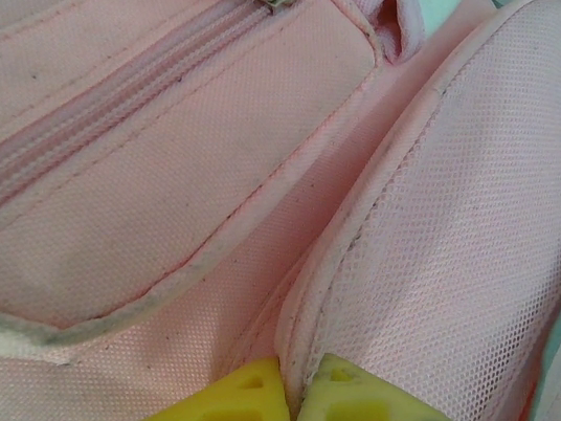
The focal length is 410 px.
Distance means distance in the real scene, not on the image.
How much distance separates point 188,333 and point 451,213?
0.08 m

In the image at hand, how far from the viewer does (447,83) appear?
11.8cm

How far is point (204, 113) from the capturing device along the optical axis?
11.2 centimetres

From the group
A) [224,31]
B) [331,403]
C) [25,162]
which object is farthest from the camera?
[224,31]

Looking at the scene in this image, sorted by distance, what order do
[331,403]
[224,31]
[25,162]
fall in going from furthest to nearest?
[224,31] → [25,162] → [331,403]

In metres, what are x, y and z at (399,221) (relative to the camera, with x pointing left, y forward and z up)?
(-0.030, 0.104, -0.003)

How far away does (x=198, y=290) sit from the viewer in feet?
0.35

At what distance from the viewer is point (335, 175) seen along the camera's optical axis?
127 millimetres

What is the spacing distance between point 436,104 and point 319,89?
0.04 meters

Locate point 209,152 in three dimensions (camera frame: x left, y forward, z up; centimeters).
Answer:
(1.9, 11.1, 1.5)

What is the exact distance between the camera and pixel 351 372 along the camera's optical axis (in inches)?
3.14

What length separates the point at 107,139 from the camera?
102 millimetres

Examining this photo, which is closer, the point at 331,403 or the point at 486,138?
the point at 331,403

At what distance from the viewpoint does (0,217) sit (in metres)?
0.09

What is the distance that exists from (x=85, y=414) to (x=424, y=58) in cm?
14.8

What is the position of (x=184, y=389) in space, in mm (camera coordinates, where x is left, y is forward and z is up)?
(24, 102, -45)

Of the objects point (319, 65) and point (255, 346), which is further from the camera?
point (319, 65)

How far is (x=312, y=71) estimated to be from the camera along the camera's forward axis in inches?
4.98

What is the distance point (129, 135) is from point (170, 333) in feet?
0.16

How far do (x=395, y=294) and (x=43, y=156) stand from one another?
0.09m

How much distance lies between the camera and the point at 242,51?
119 mm

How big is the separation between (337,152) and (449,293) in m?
0.05

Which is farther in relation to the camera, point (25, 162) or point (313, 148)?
point (313, 148)
